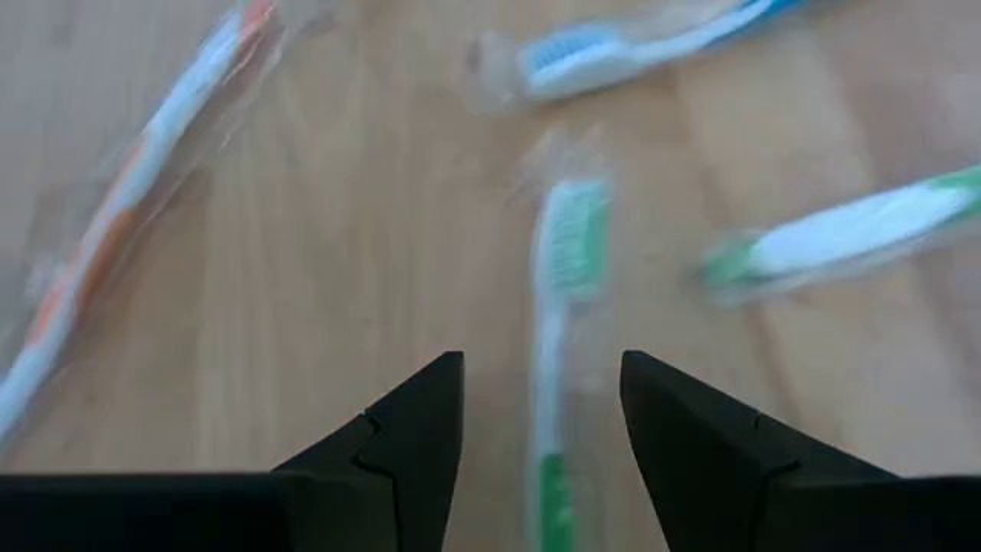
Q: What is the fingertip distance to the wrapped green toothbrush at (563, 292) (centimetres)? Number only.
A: 2.1
